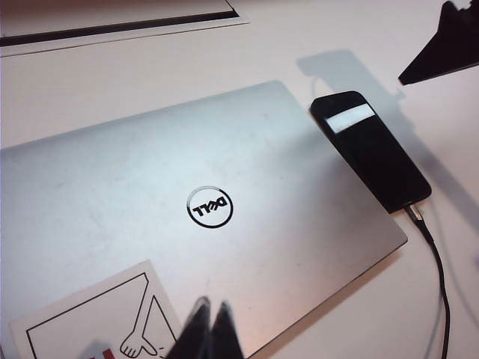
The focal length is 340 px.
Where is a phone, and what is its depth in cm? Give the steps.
Position in the image: (370, 151)
Edges: (328, 95), (412, 204)
Span in the image = sqrt((412 - 328)^2 + (204 - 95)^2) = 138 px
Real span ≈ 16.5 cm
Depth = focal length * real span / span in the image = 340 * 16.5 / 138 = 40.7 cm
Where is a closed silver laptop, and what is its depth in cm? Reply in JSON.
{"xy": [186, 224], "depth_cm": 27.5}
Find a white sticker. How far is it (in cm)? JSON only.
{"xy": [96, 321], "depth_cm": 22.3}
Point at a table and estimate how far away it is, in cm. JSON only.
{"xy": [105, 67], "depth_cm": 36.9}
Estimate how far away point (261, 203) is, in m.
0.306
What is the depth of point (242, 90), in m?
0.377
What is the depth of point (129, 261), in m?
0.248
